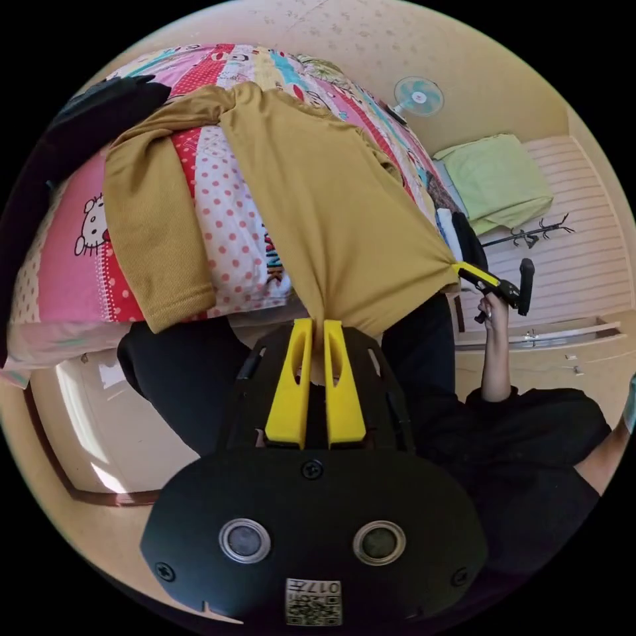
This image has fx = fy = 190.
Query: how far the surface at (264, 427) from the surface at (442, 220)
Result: I'd say 86.2 centimeters.
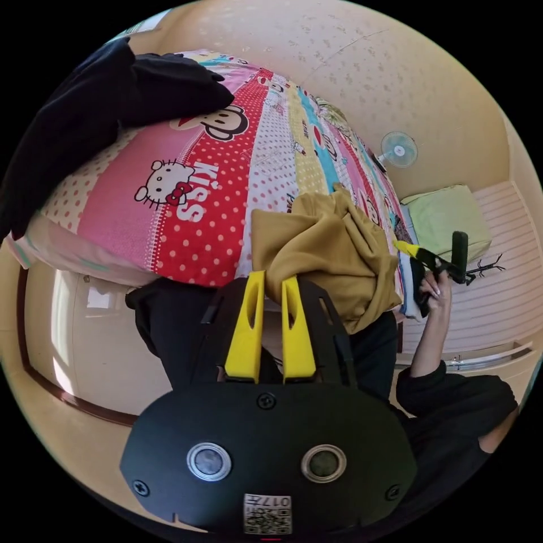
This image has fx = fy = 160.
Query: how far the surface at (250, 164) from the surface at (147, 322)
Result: I'd say 31.3 centimeters.
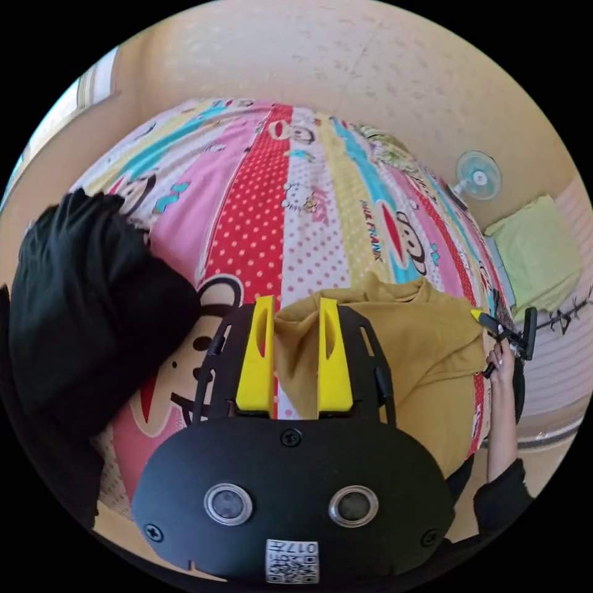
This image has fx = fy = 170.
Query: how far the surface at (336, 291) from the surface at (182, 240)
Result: I'd say 23.8 centimeters.
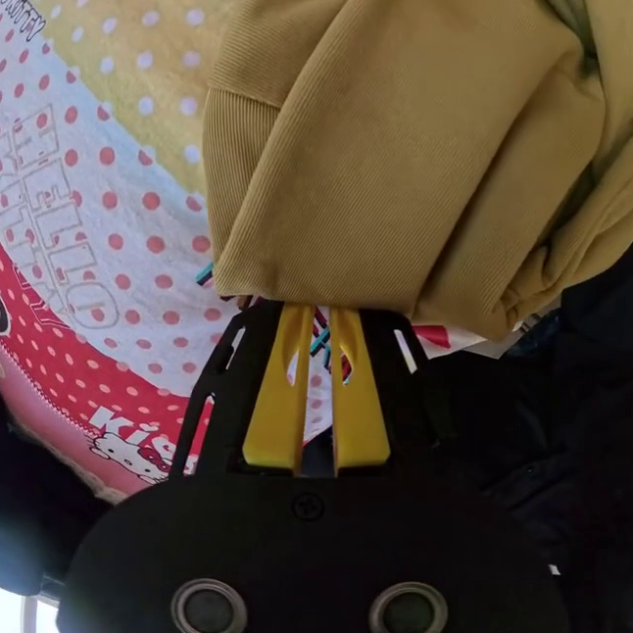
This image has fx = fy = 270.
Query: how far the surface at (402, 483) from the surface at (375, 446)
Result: I'd say 1.5 centimeters.
